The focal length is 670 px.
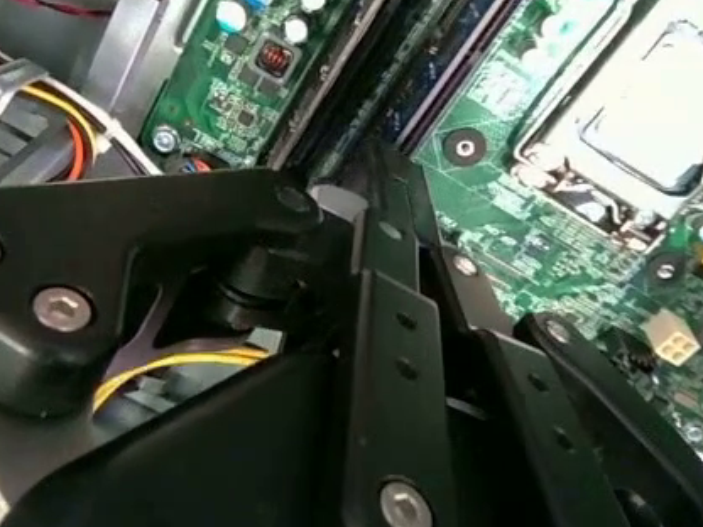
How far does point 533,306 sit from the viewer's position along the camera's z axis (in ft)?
0.711

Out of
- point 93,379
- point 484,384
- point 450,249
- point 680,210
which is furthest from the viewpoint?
point 680,210

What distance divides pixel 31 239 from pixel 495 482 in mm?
65

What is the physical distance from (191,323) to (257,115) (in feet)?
0.293

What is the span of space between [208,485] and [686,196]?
0.167 metres

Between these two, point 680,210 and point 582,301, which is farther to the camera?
point 582,301

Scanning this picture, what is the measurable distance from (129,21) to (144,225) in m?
0.110

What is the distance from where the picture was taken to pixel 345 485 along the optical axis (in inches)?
2.58

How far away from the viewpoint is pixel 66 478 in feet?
0.201

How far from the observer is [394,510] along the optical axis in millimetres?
66

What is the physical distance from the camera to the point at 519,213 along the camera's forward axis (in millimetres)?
199

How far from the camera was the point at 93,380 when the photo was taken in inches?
2.96

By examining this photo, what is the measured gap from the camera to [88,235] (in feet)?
0.278

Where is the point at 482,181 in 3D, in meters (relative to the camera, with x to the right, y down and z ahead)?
(0.038, -0.024, 0.194)

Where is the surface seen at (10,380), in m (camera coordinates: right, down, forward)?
(-0.035, 0.012, 0.069)

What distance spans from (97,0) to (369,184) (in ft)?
0.336

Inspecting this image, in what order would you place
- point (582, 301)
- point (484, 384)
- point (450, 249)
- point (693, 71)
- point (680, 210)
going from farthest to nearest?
point (582, 301)
point (680, 210)
point (693, 71)
point (450, 249)
point (484, 384)

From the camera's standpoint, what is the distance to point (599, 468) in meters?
0.086

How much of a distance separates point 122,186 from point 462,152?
114 millimetres

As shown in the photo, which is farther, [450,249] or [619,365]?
[619,365]

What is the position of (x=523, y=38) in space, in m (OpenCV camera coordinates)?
(0.044, -0.058, 0.171)

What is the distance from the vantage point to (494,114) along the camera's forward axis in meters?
0.183

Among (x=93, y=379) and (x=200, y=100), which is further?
(x=200, y=100)
